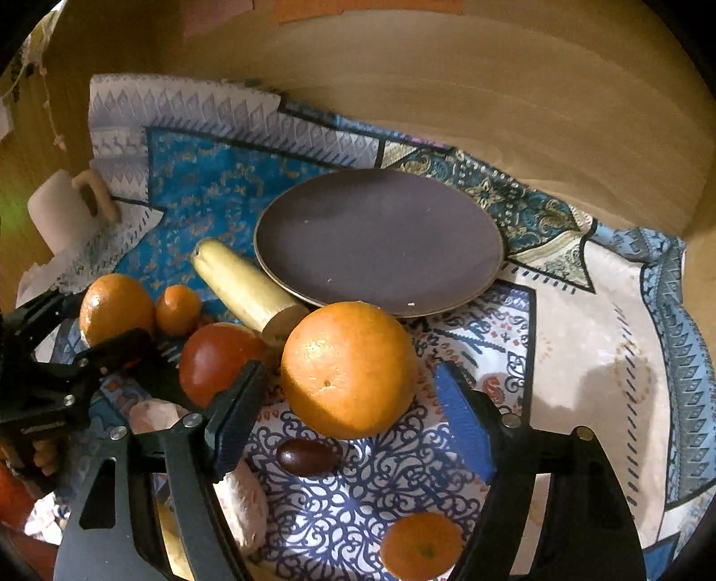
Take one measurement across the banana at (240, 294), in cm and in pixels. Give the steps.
Physical size ≈ 3.1 cm
Edge pixels: (229, 309), (260, 270)
Size in pixels = sqrt((260 - 229)^2 + (309 - 270)^2) = 50 px
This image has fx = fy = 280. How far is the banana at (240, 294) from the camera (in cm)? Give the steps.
Depth = focal length * physical size / size in pixels = 280 * 3.1 / 50 = 17.4 cm
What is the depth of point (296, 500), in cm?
10.7
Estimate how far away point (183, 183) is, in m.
0.262
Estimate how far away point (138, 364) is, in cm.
15.6
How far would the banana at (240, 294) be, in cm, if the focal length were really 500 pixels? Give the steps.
Depth = focal length * physical size / size in pixels = 500 * 3.1 / 50 = 31.0 cm
